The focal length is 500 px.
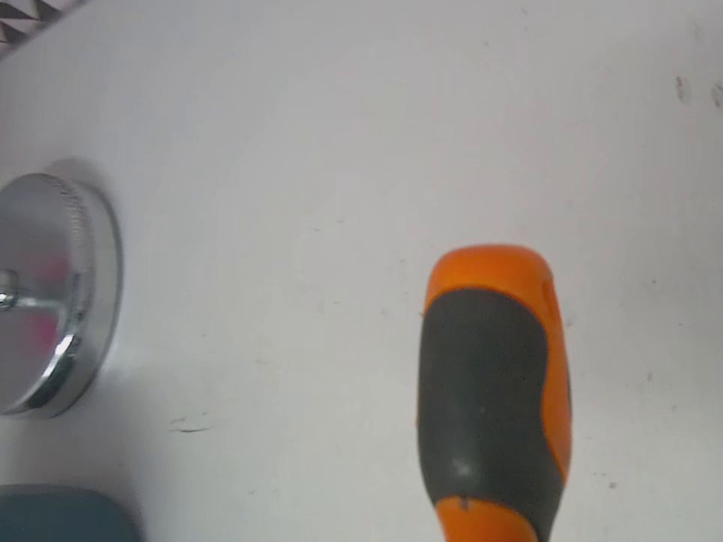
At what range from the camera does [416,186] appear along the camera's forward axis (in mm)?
227

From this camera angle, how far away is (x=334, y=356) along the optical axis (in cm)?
23.6

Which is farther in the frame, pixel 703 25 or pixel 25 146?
pixel 25 146

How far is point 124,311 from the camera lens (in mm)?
334

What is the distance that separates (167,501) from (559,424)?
27.1 cm

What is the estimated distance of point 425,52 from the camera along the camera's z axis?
0.782 ft

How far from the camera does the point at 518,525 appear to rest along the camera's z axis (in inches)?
2.38

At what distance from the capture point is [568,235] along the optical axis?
18.1cm

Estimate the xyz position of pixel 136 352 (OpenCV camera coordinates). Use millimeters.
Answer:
(-124, 46, 320)

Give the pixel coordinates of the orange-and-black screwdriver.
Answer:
(490, 416)

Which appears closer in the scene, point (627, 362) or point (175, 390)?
point (627, 362)

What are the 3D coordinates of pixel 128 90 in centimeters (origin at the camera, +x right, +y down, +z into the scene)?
(-14.2, -10.5, 37.2)

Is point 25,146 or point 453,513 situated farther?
point 25,146

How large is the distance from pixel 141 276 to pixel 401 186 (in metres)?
0.179

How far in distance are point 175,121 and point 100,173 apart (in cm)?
7.2

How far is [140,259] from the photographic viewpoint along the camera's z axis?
334mm

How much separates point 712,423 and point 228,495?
8.72 inches

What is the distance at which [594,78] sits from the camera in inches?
7.40
